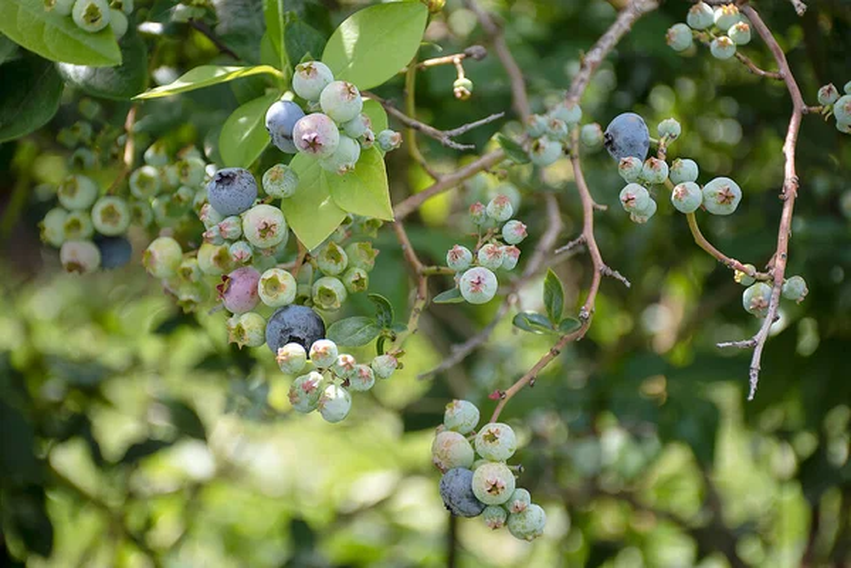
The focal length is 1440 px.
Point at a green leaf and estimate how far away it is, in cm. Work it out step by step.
Pixel: (206, 78)
Edge pixels: (134, 97), (280, 71)
Size in pixels = √((280 - 134)² + (97 - 71)²) = 148 px
Physical size ≈ 3.7 cm
Distance = focal length × physical size / size in pixels = 1440 × 3.7 / 148 = 36.0 cm
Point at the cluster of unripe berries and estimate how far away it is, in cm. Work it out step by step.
Pixel: (482, 473)
Edge pixels: (446, 409), (525, 540)
Size in pixels = √((525 - 446)² + (540 - 409)²) = 153 px
Physical size ≈ 3.7 cm
Distance = focal length × physical size / size in pixels = 1440 × 3.7 / 153 = 34.8 cm
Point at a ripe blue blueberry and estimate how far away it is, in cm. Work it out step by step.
Pixel: (294, 327)
Edge pixels: (267, 332), (324, 323)
Size in pixels = √((324 - 267)² + (332 - 323)²) = 58 px
Physical size ≈ 1.4 cm
Distance = focal length × physical size / size in pixels = 1440 × 1.4 / 58 = 34.8 cm
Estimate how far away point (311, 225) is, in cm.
34.7
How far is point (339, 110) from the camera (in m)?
0.33
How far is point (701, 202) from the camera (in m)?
0.36
